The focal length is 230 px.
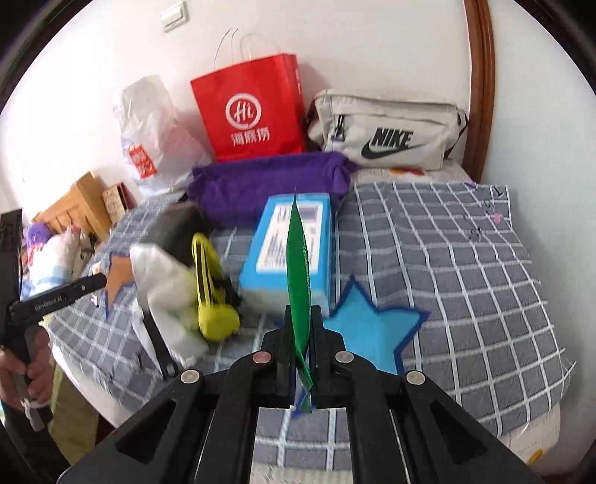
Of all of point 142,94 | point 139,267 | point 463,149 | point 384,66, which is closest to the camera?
point 139,267

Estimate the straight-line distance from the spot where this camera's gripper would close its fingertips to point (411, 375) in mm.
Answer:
77

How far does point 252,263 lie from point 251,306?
0.048 metres

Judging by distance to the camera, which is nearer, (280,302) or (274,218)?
(280,302)

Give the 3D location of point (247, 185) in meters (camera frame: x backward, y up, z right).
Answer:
(-0.477, 0.149, -0.120)

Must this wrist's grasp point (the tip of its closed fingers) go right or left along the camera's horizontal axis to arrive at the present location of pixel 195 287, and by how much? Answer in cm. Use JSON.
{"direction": "left", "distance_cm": 10.5}

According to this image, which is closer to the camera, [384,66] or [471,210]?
[471,210]

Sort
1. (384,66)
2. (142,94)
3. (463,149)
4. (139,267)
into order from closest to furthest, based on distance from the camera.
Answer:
(139,267), (142,94), (384,66), (463,149)

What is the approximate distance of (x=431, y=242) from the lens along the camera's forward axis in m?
0.293

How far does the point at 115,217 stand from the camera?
0.775m

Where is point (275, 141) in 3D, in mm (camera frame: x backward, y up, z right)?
(-480, 257, -62)

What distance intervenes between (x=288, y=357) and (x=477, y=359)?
22.9 centimetres

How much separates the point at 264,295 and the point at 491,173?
664 millimetres

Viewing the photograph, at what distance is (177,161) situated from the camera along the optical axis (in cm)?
46.9

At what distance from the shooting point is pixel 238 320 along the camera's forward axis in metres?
0.219

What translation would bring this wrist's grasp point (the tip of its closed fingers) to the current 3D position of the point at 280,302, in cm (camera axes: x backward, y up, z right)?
(-10.3, -1.4, -2.4)

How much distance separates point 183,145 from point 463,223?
0.624m

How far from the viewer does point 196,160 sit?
507 millimetres

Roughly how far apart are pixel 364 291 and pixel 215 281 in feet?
0.556

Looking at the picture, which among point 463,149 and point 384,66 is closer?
point 384,66

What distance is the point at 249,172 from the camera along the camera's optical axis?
0.509 meters

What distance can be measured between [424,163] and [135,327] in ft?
2.044

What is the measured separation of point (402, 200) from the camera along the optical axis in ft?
1.243

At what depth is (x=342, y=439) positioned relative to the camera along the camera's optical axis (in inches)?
5.97

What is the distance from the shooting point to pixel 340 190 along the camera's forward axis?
1.212ft

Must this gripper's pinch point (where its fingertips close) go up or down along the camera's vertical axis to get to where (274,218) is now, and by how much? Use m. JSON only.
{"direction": "up", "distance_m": 0.081}

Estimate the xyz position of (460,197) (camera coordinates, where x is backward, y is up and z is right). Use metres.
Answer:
(-0.366, 0.112, 0.312)
